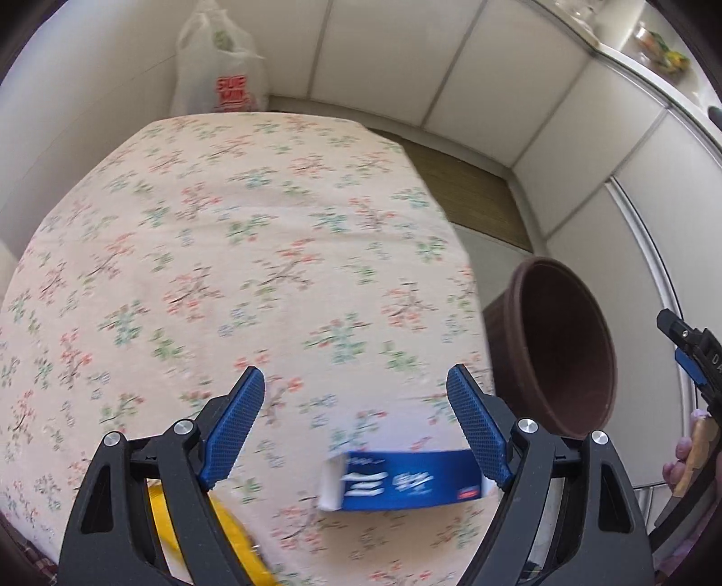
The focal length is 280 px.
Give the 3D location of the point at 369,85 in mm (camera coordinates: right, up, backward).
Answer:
(43, 679, -691)

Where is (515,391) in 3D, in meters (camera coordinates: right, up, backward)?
(0.169, -0.099, -0.248)

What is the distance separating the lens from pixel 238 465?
0.541 ft

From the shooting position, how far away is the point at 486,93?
644mm

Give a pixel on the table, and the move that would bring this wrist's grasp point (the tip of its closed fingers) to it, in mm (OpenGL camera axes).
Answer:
[235,253], offset (-114, 78, -112)

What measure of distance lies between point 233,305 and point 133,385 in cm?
11.5

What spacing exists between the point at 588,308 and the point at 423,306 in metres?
0.319

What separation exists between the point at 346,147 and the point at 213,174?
0.629ft

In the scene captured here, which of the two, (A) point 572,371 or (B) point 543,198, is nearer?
(A) point 572,371

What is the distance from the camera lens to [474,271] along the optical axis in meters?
0.681

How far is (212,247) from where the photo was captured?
24.0cm

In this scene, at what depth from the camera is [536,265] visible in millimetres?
319

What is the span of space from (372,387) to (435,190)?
0.738 metres

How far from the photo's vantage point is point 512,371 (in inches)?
9.77

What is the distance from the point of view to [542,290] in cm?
37.0

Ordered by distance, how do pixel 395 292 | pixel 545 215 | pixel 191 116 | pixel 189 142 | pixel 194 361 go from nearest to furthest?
pixel 194 361
pixel 395 292
pixel 189 142
pixel 191 116
pixel 545 215

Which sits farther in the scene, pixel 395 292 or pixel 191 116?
pixel 191 116

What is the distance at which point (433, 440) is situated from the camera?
0.210m
